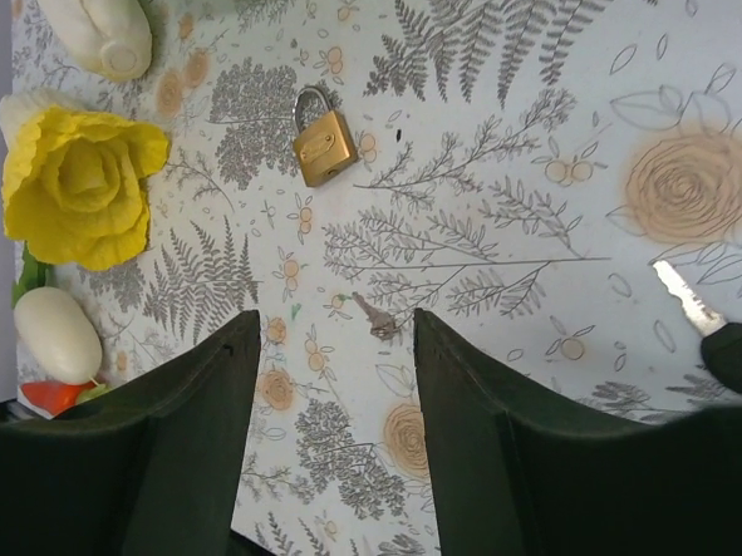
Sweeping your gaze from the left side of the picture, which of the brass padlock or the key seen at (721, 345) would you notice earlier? The brass padlock.
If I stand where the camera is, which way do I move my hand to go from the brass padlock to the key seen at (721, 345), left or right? Right.
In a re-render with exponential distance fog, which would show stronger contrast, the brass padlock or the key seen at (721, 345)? The key.
